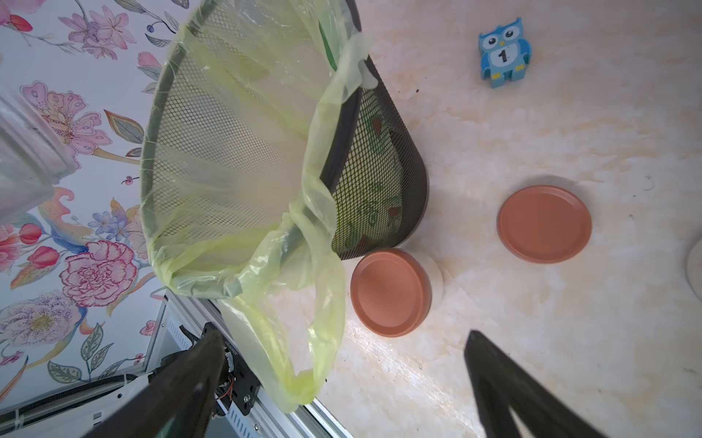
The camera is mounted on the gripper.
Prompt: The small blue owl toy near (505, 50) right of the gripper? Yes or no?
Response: yes

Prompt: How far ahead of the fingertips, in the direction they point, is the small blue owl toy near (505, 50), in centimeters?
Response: 29.9

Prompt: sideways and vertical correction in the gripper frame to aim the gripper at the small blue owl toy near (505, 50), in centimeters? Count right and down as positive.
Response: 20.3, -11.8

